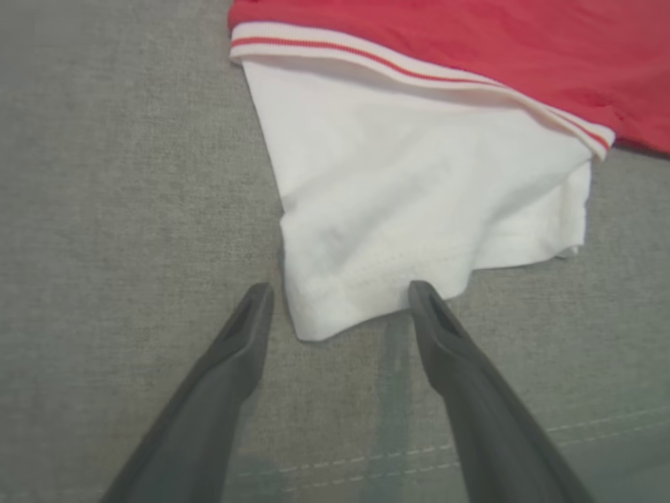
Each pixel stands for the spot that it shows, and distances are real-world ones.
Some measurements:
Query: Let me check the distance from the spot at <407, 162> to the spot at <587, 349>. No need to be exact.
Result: 10 cm
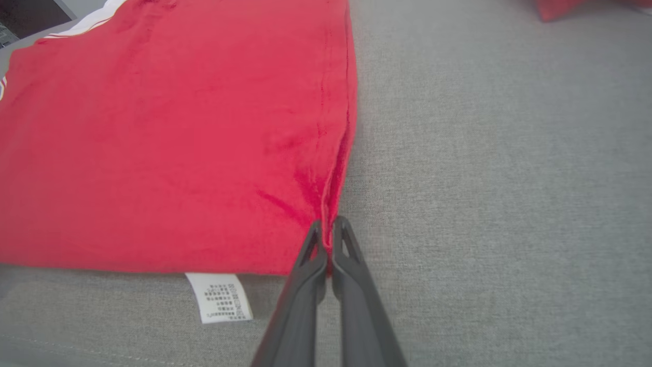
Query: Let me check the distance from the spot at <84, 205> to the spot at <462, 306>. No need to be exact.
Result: 24 cm
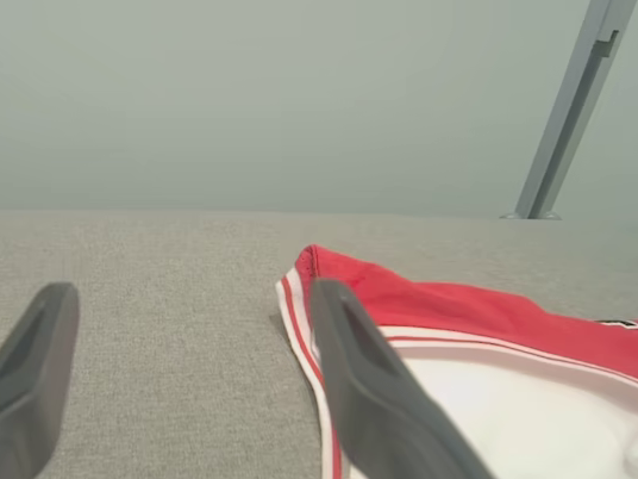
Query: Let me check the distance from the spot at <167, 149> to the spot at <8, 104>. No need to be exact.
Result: 20 cm
